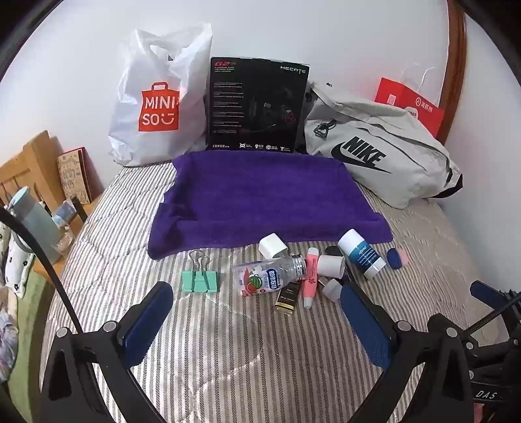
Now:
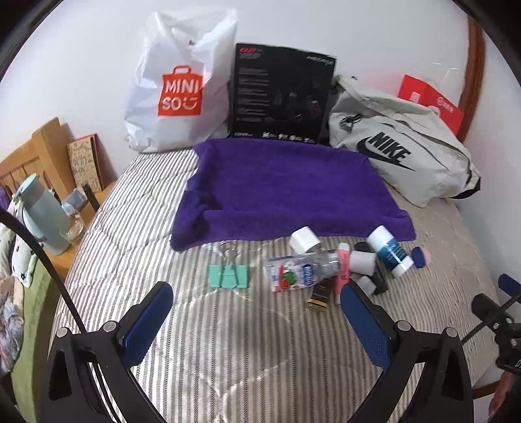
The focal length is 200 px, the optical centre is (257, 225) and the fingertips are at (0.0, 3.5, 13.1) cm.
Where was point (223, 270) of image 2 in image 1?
[195, 276]
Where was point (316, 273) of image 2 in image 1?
[281, 277]
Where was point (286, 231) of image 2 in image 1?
[256, 238]
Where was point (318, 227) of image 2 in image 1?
[289, 234]
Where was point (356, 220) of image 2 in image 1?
[329, 225]
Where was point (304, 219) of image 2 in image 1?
[276, 226]
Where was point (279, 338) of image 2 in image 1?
[248, 339]
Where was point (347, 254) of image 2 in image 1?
[316, 259]
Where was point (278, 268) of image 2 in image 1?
[243, 274]
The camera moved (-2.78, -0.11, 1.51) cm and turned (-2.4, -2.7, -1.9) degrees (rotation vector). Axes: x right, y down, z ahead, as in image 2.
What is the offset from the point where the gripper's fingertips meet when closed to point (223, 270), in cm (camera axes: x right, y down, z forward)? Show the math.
Same point in image 1: (195, 276)
Lens distortion: too large to triangulate
Estimated depth ≈ 21.4 cm
Right of the camera = (x − centre x) × depth ÷ focal length = (223 − 257) × 21.4 ÷ 200 = -3.6 cm
Down from the camera = (y − centre y) × depth ÷ focal length = (270 − 225) × 21.4 ÷ 200 = 4.8 cm
Offset = (right, down, depth) − fingertips = (-3.6, 4.8, 21.4) − (0.0, 3.5, 13.1) = (-3.6, 1.3, 8.3) cm
Would the fingertips close on that exact spot? no
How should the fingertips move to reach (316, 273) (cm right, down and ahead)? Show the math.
Same point in image 1: (281, 277)
Lens distortion: too large to triangulate
Estimated depth ≈ 20.0 cm
Right of the camera ≈ 6.2 cm
Down from the camera ≈ 5.1 cm
Offset = (right, down, depth) − fingertips = (6.2, 5.1, 20.0) − (0.0, 3.5, 13.1) = (6.2, 1.6, 6.9) cm
Would the fingertips close on that exact spot? no
